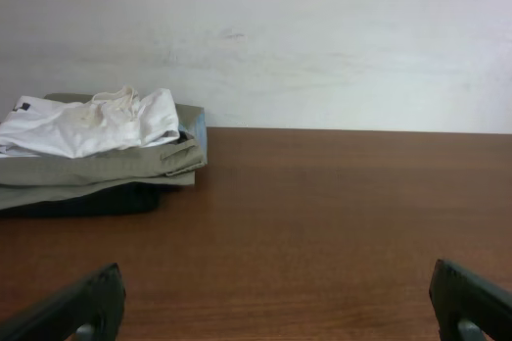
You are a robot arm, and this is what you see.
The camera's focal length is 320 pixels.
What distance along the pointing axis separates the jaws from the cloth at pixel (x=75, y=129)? Still 0.319 m.
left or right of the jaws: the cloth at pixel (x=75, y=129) Looks like left.
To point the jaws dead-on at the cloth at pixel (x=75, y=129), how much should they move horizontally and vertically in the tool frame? Move the gripper 0.267 m to the left and 0.067 m down.
